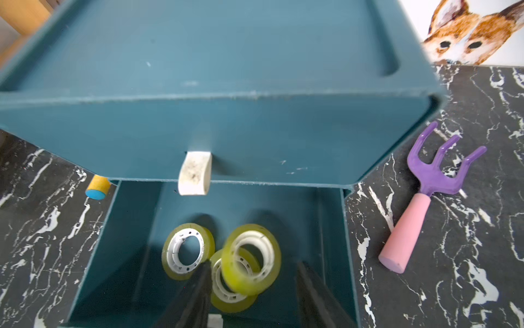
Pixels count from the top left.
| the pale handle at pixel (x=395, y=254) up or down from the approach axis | Down |
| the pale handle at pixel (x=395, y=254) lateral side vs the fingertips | Right |
